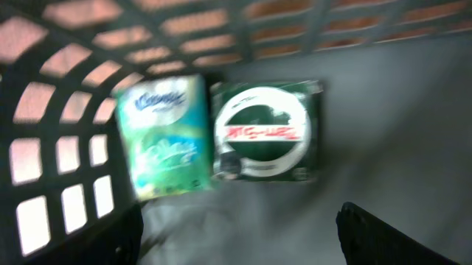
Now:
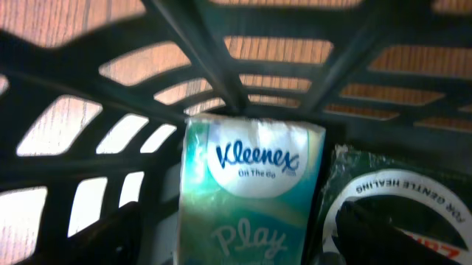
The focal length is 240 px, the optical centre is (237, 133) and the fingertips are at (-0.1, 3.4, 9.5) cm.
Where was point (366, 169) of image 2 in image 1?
[234, 93]
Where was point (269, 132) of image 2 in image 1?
[164, 84]
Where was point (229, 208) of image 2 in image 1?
[152, 134]
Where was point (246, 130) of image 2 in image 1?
[149, 86]
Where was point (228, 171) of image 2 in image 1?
[144, 112]
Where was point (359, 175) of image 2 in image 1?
[230, 98]
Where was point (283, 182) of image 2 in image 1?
[179, 111]
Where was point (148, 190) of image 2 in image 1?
[113, 149]
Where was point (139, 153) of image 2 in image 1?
[94, 119]
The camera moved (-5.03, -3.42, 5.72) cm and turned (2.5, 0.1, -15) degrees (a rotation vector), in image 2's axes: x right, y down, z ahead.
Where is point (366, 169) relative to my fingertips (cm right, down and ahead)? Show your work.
Same point in image 1: (234, 93)
Lens distortion: small
Corrected for the turn = (234, 93) rotated by (-2.5, -0.1, 15) degrees = (243, 104)
Disparity in x = 243 − 366 = -123 px
Pixels from centre = 243 − 237 = 6 px
Depth = (focal length × move right − pixels from centre × move ahead) / disparity = (240 × (-5.03) − 6 × 5.72) / (-123) = (-1207.2 − 34.32) / (-123) = -1241.52 / (-123) = 10.1 cm
Right of the camera = (x − centre x) × depth / focal length = (366 − 237) × 10.1 / 240 = 5.4 cm
Down from the camera = (y − centre y) × depth / focal length = (169 − 133) × 10.1 / 240 = 1.5 cm
From the fingertips = (right, down, depth) − fingertips = (5.4, 1.5, 10.1) − (-0.1, 3.4, 9.5) = (5.5, -1.9, 0.6) cm
Would closing now pinch that exact spot? no
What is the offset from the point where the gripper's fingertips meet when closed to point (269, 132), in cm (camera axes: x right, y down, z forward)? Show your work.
Same point in image 1: (164, 84)
Lens distortion: small
Corrected for the turn = (164, 84) rotated by (-2.5, -0.1, 15) degrees = (178, 78)
Disparity in x = 178 − 269 = -91 px
Pixels from centre = 178 − 237 = -59 px
Depth = (focal length × move right − pixels from centre × move ahead) / disparity = (240 × (-5.03) − (-59) × 5.72) / (-91) = (-1207.2 − (-337.48)) / (-91) = -869.72 / (-91) = 9.6 cm
Right of the camera = (x − centre x) × depth / focal length = (269 − 237) × 9.6 / 240 = 1.3 cm
Down from the camera = (y − centre y) × depth / focal length = (132 − 133) × 9.6 / 240 = 0.0 cm
From the fingertips = (right, down, depth) − fingertips = (1.3, 0.0, 9.6) − (-0.1, 3.4, 9.5) = (1.4, -3.4, 0.1) cm
Would closing now pinch that exact spot? no
